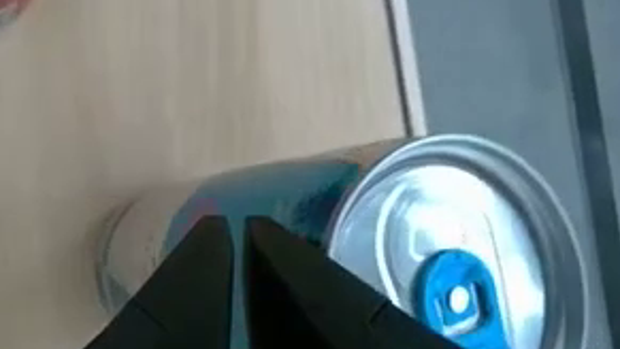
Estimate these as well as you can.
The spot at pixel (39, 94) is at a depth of 21.1 cm.
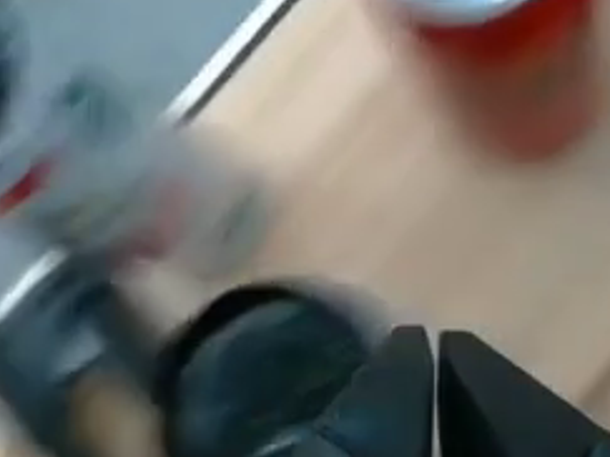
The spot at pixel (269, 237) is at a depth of 33.5 cm.
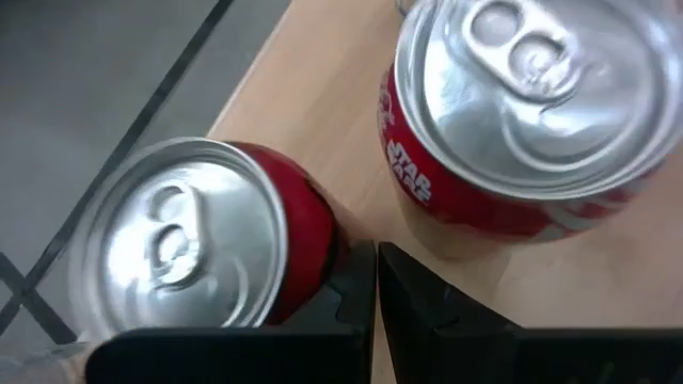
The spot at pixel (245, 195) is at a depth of 10.5 cm.
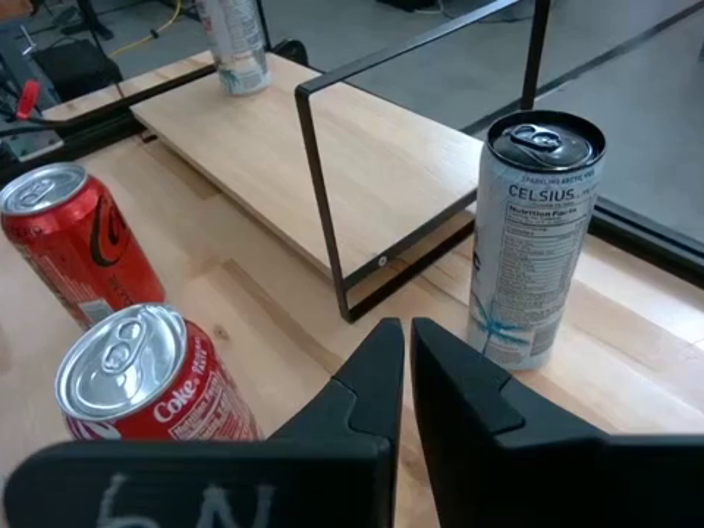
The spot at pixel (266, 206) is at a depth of 39.4 cm.
